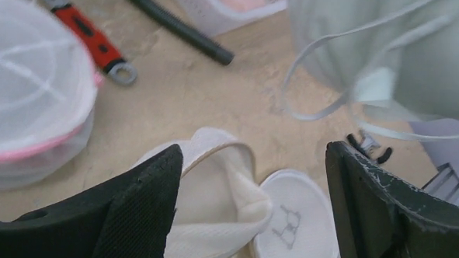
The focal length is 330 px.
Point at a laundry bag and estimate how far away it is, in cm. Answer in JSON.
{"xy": [21, 83], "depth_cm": 26.3}
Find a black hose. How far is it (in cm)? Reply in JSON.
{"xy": [163, 17], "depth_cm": 50.5}
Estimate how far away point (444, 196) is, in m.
0.689
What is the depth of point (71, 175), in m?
0.352
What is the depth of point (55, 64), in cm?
29.0
